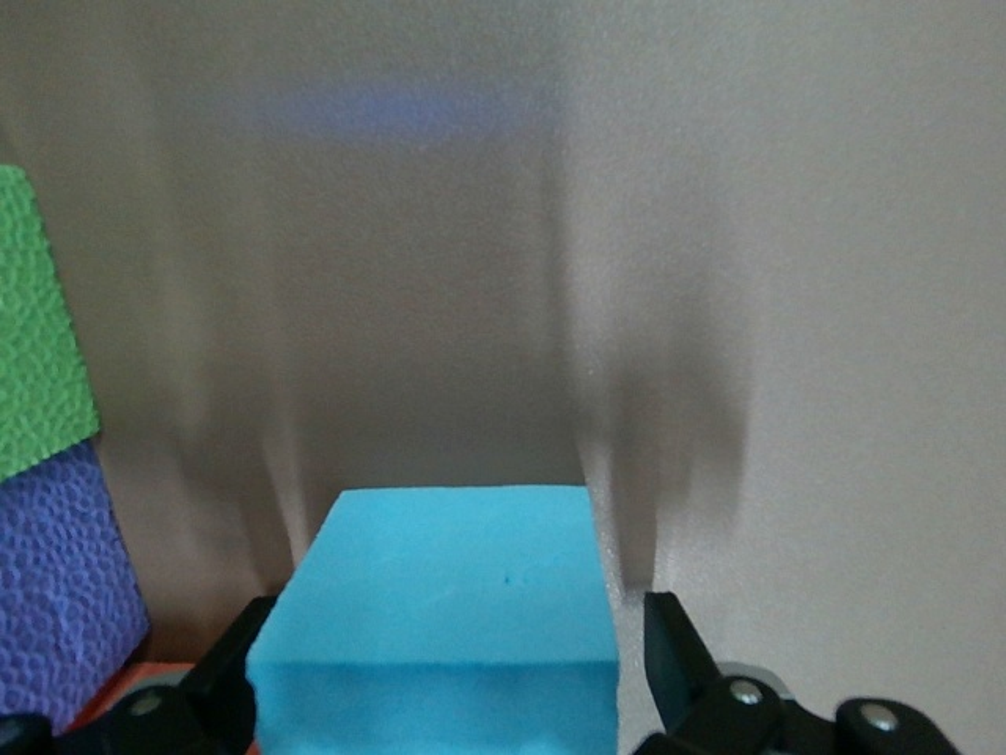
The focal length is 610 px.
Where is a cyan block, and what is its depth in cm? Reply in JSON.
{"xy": [442, 607], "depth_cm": 11.1}
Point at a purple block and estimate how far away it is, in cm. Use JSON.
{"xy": [65, 584], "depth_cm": 13.8}
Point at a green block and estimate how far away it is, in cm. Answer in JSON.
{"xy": [41, 315], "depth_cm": 13.3}
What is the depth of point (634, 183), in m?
0.131
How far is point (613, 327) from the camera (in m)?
0.140
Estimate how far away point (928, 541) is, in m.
0.154
